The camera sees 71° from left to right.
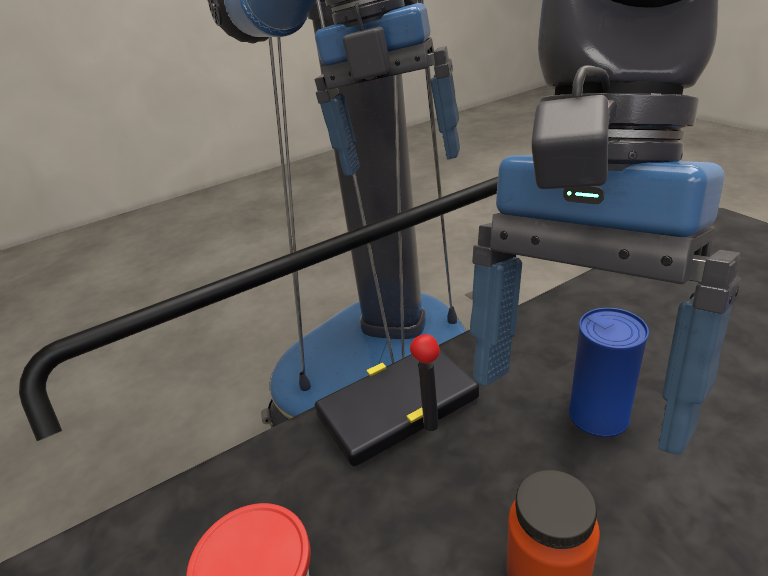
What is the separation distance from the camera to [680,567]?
467 mm

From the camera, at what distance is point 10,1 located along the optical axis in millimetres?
2412

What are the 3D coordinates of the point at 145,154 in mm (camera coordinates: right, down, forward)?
(-1334, -746, 2980)

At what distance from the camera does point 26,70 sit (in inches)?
100.37

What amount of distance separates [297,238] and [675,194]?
7.909 ft

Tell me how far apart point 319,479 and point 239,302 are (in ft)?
5.464

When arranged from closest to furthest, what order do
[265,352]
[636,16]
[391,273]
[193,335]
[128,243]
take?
[636,16] < [391,273] < [265,352] < [193,335] < [128,243]

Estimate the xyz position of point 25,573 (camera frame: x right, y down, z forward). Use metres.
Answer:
(-0.356, 0.284, 0.530)

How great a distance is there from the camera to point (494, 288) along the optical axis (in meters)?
0.302

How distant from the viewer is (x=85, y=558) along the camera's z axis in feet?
1.759

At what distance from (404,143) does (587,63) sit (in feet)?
3.184

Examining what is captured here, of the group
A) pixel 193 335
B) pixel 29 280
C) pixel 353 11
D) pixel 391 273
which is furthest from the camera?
pixel 29 280

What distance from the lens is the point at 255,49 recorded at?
3035 millimetres

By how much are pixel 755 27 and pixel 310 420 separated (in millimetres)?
3390

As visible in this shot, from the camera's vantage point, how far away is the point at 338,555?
0.510 meters

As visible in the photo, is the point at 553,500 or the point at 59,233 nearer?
the point at 553,500

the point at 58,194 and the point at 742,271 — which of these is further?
the point at 58,194

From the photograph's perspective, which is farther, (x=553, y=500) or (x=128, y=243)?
(x=128, y=243)

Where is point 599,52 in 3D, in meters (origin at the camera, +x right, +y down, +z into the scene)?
(0.091, -0.099, 0.224)

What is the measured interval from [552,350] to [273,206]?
240.2cm

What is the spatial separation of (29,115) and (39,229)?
0.598 meters

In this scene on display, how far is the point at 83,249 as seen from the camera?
8.930ft

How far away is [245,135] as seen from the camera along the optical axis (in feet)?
10.562
